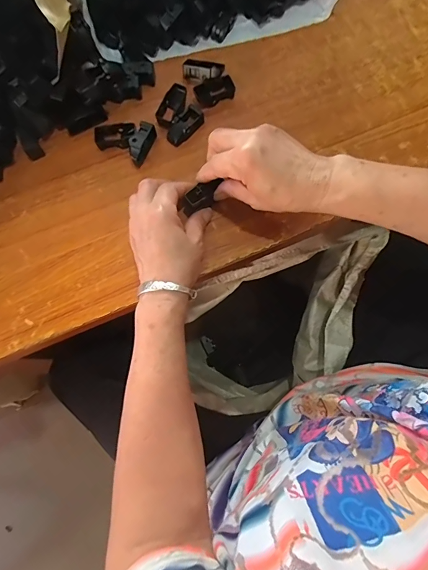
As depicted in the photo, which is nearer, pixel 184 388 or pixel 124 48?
pixel 184 388

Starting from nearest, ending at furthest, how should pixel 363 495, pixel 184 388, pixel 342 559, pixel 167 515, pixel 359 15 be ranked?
pixel 342 559 → pixel 363 495 → pixel 167 515 → pixel 184 388 → pixel 359 15

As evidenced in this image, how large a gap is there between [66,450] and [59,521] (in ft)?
0.569

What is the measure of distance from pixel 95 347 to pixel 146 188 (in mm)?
265

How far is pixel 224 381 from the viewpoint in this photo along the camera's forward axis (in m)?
0.628

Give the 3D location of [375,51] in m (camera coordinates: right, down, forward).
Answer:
(0.210, -0.305, 0.464)

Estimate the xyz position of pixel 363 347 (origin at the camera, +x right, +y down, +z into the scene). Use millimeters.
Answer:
(245, 102, 582)

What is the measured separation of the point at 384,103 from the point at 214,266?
0.301 meters

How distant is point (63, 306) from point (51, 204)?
125 mm

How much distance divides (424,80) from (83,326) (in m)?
0.517

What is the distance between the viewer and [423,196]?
30.9 centimetres

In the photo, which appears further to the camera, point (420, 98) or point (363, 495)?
point (420, 98)

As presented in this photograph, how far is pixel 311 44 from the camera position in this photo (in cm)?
47.0

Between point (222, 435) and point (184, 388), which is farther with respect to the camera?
point (222, 435)

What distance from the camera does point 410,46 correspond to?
46.2 centimetres

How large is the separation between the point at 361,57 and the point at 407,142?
133mm

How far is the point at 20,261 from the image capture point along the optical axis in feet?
1.339

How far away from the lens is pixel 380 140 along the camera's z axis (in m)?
0.435

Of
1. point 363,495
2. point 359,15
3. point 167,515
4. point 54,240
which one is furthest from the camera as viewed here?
point 359,15

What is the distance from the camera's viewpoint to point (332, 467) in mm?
248

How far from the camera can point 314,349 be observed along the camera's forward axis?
1.891 ft

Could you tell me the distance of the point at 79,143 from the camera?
0.443 metres

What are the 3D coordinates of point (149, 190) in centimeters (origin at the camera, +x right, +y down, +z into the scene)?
(-6.8, -10.0, 37.6)
